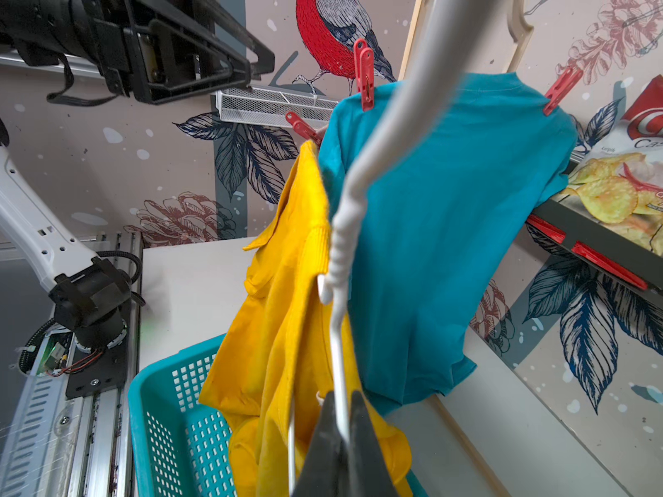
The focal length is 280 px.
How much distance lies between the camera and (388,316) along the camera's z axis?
0.479 metres

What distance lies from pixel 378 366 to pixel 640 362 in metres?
0.466

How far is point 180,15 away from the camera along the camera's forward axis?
19.6cm

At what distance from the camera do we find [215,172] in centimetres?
75.0

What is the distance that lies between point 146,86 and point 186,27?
49 millimetres

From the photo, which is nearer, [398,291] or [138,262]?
[398,291]

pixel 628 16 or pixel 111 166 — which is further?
pixel 111 166

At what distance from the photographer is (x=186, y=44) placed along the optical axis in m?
0.217

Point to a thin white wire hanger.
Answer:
(344,241)

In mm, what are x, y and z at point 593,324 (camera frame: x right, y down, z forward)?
(517, 141, 533)

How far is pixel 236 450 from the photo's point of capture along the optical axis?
0.389 metres

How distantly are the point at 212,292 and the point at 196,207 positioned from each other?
26.2 cm

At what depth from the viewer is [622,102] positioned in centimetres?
45.8

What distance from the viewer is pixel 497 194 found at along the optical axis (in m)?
0.426

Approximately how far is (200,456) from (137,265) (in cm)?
38.0

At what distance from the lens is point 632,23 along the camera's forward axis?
1.425ft

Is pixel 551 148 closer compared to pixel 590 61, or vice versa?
pixel 551 148

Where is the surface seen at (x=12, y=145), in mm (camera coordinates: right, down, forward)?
(-620, -187, 561)
